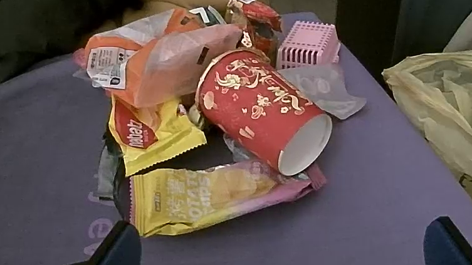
If the red paper cup had been mistakenly moved to exactly where the yellow snack wrapper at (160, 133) is, which way would it need to go back in the image, right or left?
right
Taking x as the pixel column, increasing rightward, which object would argmin over x return: the yellow snack wrapper or the red paper cup?
the yellow snack wrapper
